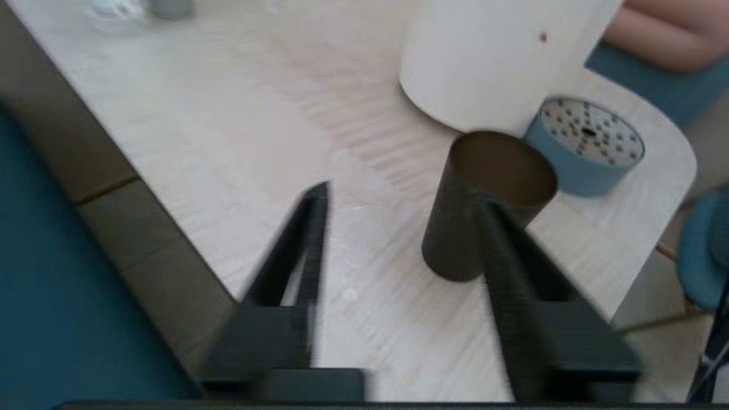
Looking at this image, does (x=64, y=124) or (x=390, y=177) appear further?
(x=64, y=124)

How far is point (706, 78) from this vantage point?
91.2cm

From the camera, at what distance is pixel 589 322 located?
8.0 cm

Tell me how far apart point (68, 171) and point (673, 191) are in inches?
60.85

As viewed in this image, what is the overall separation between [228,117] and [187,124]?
4.5cm

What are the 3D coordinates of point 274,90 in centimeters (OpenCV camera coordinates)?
(-11.9, -15.5, 48.1)

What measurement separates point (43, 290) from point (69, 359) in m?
0.135

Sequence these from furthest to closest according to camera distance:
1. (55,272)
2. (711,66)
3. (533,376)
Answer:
(711,66)
(55,272)
(533,376)

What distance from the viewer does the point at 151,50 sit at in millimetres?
513

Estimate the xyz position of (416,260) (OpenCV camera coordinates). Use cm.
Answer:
(4.6, 4.8, 33.4)

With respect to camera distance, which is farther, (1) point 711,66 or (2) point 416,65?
(1) point 711,66

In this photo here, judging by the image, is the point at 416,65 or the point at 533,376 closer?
the point at 533,376

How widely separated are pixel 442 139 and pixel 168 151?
31.2cm

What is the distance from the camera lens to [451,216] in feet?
0.884

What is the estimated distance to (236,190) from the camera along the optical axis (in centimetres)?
36.1

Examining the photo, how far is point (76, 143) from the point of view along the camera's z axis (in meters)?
1.156

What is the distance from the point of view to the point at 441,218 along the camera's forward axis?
0.281 metres

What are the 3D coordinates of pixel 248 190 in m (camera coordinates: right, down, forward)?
(-0.116, -0.017, 0.363)

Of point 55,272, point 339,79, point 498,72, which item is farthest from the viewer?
point 55,272

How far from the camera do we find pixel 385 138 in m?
0.442

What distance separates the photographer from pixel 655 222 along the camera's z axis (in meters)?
0.404

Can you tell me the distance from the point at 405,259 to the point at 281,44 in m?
0.410

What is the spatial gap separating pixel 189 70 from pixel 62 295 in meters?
0.422
